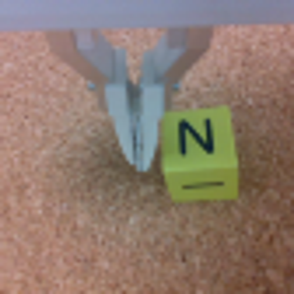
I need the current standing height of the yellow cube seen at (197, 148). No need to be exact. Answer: approx. 3 cm
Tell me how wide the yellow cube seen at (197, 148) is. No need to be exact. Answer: approx. 3 cm
